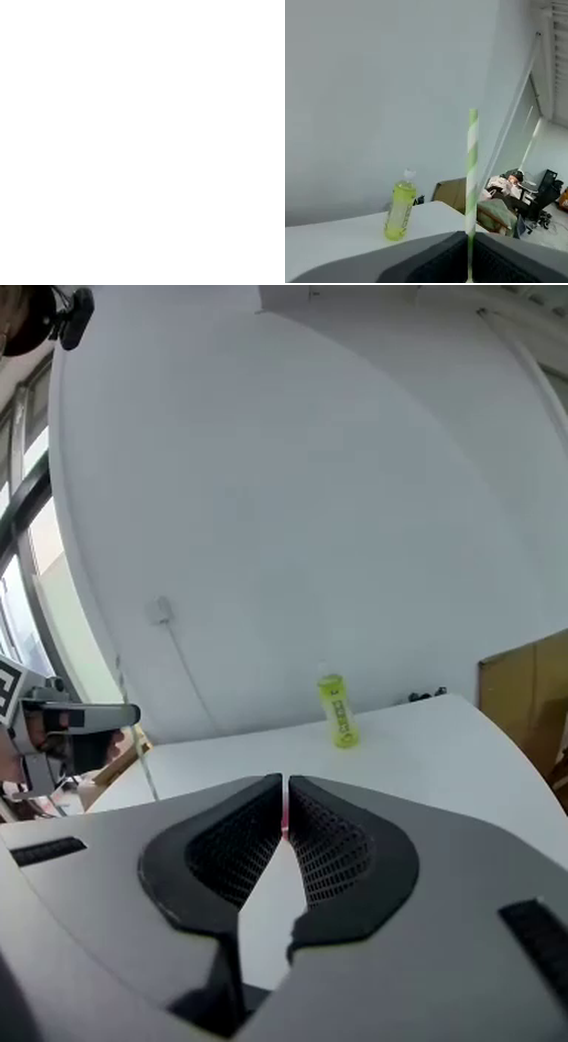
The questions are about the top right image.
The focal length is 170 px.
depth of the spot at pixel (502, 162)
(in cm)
About 268.4 cm.
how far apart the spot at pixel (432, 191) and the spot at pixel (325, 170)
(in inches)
My estimate is 26.4 in.
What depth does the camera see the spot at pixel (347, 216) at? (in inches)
25.0 in.
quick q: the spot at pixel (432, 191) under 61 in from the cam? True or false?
True.
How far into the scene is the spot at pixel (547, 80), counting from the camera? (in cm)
The depth is 225.1 cm.
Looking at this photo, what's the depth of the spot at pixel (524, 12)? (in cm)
104.5 cm from the camera.
